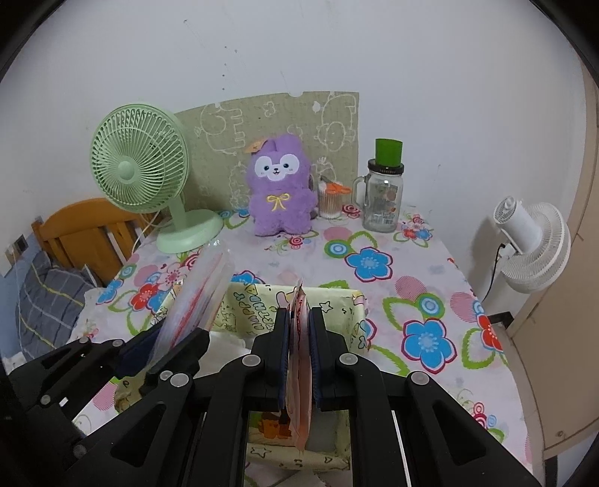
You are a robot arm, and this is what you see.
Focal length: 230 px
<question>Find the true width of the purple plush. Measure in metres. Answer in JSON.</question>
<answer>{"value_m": 0.120}</answer>
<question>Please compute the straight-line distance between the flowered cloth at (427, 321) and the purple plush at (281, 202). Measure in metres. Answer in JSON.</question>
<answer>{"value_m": 0.325}</answer>
